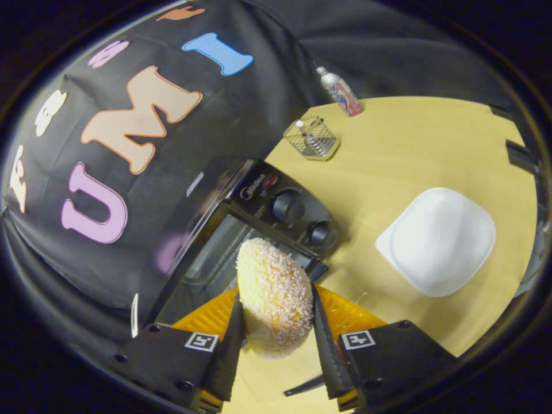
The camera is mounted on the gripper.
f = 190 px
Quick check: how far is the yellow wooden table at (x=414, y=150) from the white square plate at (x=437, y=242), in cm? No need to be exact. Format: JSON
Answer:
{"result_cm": 21}
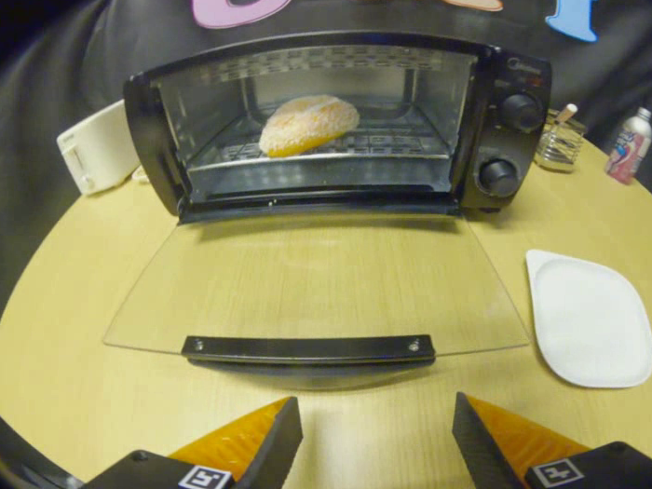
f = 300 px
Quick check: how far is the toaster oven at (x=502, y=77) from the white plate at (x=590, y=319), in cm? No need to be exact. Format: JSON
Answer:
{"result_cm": 24}
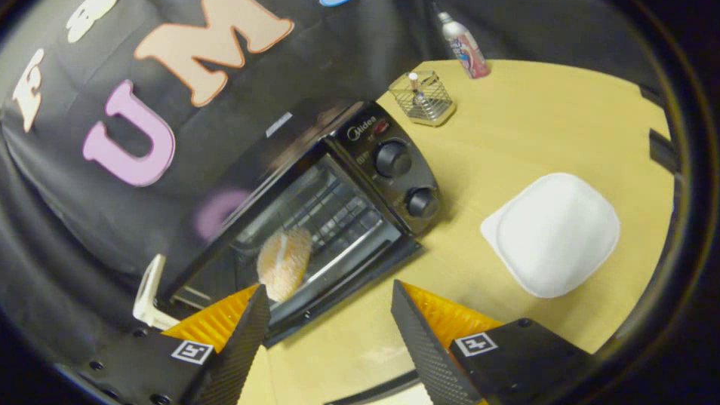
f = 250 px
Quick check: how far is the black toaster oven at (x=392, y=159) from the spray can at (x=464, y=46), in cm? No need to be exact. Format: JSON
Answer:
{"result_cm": 47}
